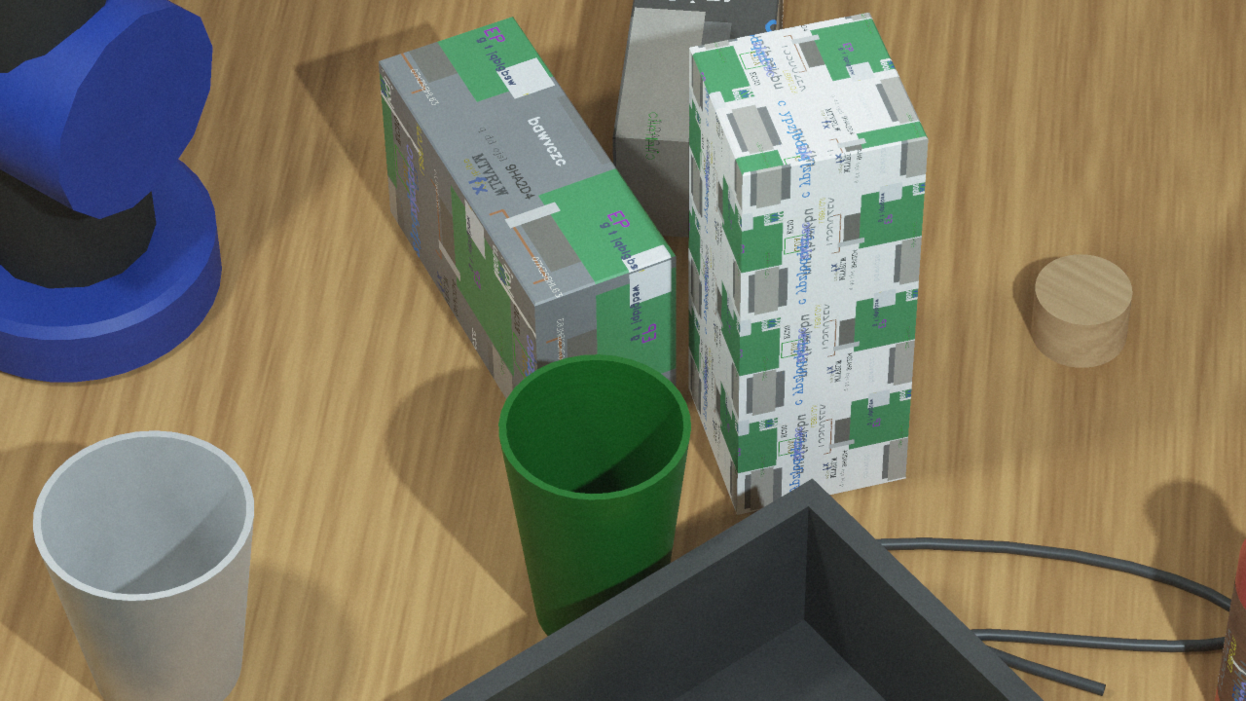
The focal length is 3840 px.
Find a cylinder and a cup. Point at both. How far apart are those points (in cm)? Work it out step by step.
Cylinder: pixel (1081, 311), depth: about 164.4 cm
Cup: pixel (148, 544), depth: about 154.7 cm
Gap across the image: about 39.9 cm
Depth gap = 164.4 - 154.7 = 9.7 cm
Distance = sqrt(gap across the image^2 + depth gap^2) = sqrt(39.9^2 + 9.7^2) = 41.1 cm
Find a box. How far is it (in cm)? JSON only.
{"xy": [521, 209], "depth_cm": 159.4}
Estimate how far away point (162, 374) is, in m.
1.662
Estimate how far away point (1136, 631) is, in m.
1.561
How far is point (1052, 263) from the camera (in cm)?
166.3
